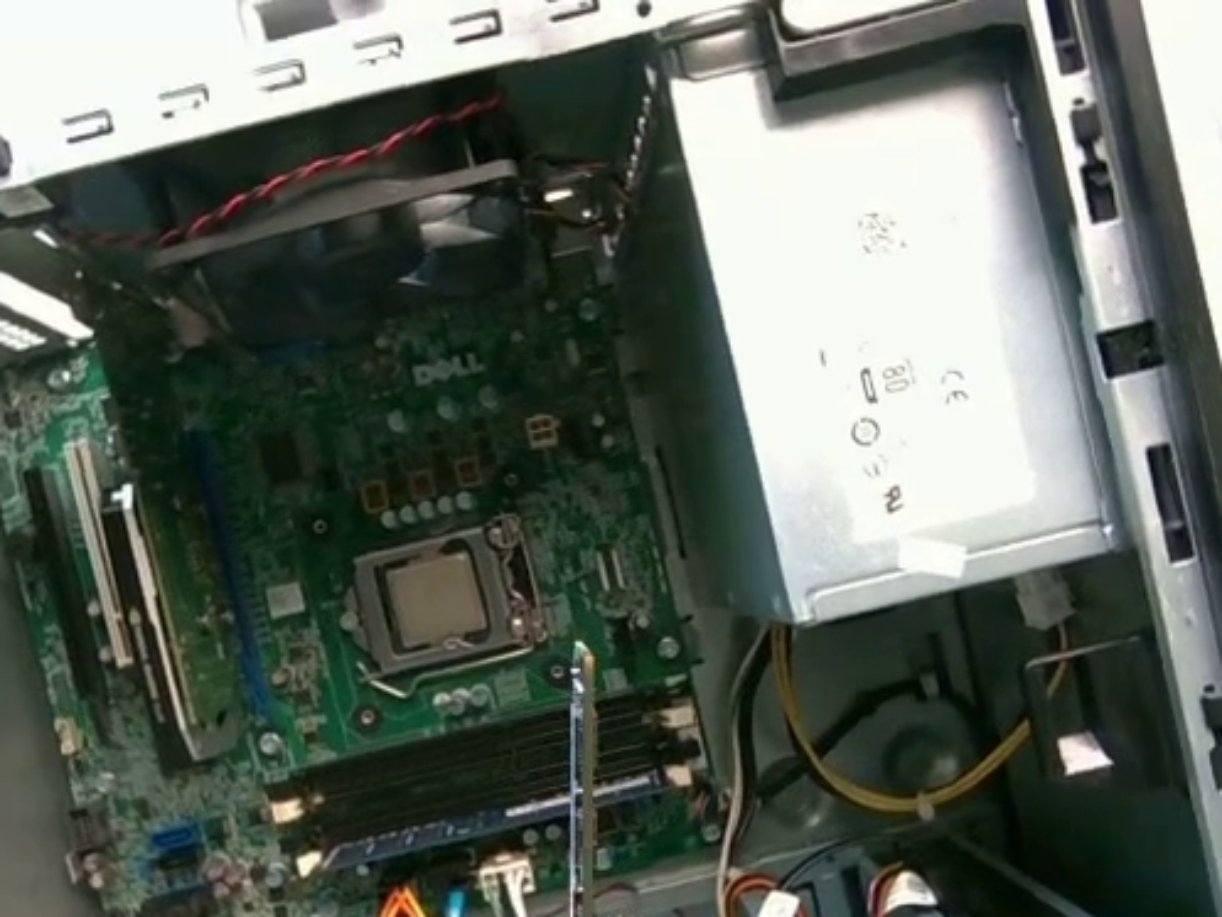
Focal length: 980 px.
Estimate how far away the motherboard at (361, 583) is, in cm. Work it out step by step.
Physical span ≈ 24.4 cm
Edges: (38, 655), (658, 518)
Span in pixels = √((658 - 38)² + (655 - 518)²) = 635 px
Depth = focal length × physical span / span in pixels = 980 × 24.4 / 635 = 37.7 cm
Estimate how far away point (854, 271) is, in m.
0.226
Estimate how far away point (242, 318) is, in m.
0.284
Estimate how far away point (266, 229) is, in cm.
22.7
